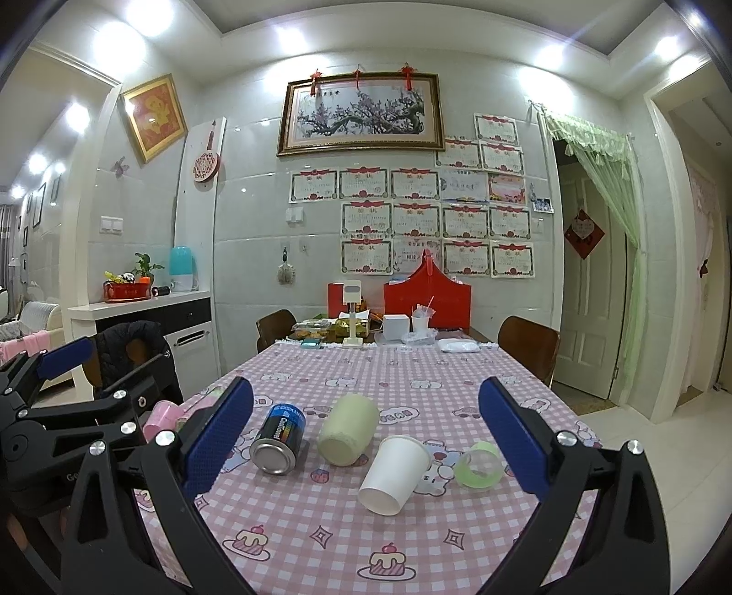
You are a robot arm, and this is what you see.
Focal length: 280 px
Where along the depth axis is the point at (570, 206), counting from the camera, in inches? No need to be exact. Looks like 73in.
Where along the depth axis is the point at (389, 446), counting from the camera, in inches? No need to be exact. Looks like 12in.
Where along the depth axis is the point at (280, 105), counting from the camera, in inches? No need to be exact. Looks like 56in.
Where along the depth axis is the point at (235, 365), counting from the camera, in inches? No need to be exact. Looks like 64in.
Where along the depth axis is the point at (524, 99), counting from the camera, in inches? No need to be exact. Looks like 50in.
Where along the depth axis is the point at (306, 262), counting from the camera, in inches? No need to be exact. Looks like 60in.
